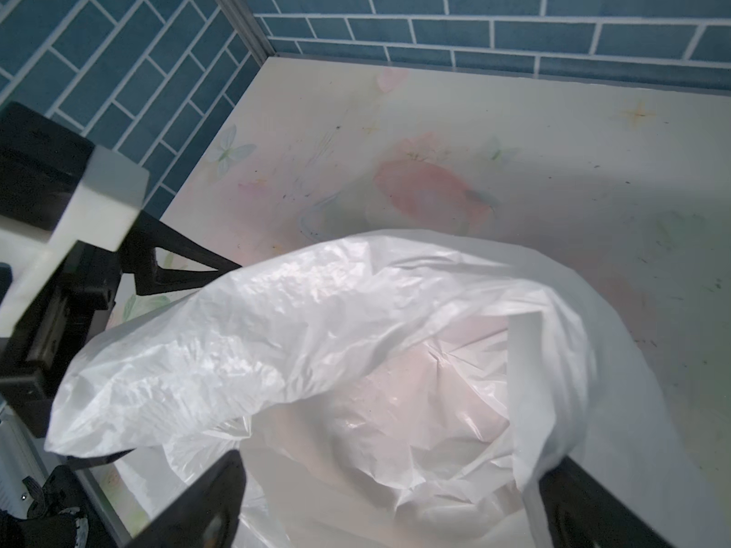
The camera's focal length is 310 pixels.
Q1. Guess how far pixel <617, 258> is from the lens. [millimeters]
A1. Approximately 287 millimeters.

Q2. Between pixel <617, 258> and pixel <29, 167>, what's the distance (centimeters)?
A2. Somewhere around 40.6 centimeters.

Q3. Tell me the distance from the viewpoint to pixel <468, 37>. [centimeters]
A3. I'd estimate 44.0 centimeters.

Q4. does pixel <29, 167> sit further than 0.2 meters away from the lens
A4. no

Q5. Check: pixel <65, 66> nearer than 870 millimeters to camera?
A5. yes

